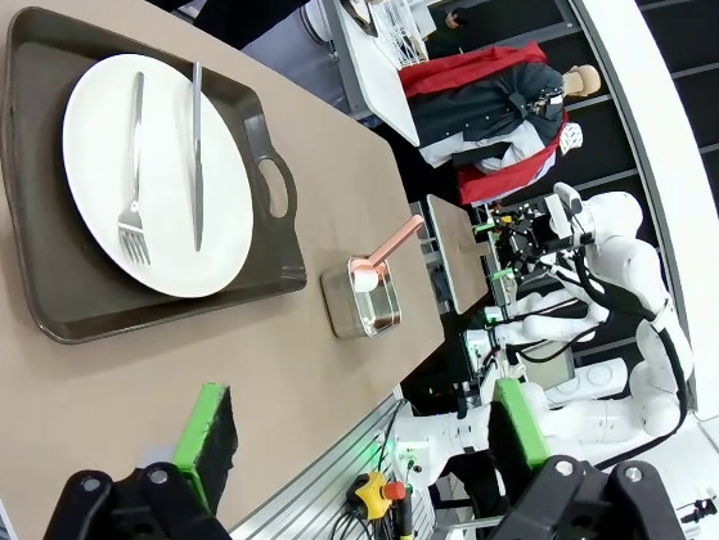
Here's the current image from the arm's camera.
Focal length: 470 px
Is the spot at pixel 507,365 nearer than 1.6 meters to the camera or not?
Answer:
no
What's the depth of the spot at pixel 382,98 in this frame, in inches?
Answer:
Estimated at 57.1 inches.
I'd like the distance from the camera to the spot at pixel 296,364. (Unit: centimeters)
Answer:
The spot at pixel 296,364 sits about 58.3 centimeters away.
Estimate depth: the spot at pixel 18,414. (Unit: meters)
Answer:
Estimated at 0.245 meters.
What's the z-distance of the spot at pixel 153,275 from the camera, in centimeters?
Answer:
I'd estimate 38.1 centimeters.
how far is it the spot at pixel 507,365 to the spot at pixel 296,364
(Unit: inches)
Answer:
91.2 inches or so.
